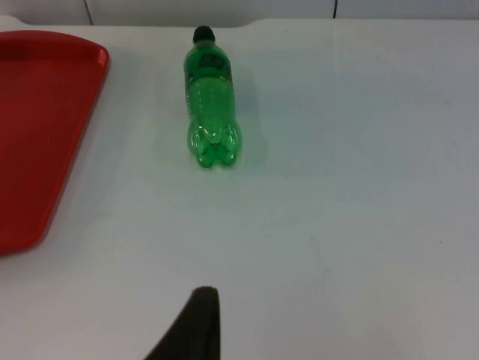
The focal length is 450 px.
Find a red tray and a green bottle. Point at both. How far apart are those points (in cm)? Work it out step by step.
Red tray: at (52, 71), depth ~ 65.2 cm
Green bottle: at (213, 131), depth ~ 49.9 cm
Offset in the image plane ~ 25.8 cm
Depth offset = 65.2 - 49.9 = 15.3 cm
Straight-line distance = sqrt(offset in the image plane**2 + depth offset**2) = sqrt(25.8**2 + 15.3**2) = 30.0 cm
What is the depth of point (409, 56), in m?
0.651
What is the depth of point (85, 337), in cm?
40.1
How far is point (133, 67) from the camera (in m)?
0.656
